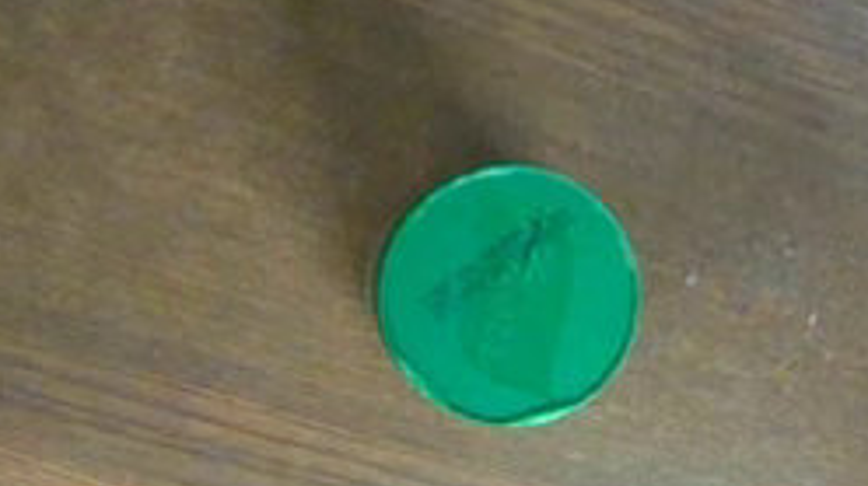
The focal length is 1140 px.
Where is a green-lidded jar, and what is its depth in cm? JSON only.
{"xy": [505, 267], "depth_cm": 28.6}
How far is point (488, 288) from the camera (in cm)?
28.6
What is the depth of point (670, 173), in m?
0.370
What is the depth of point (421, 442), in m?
0.367
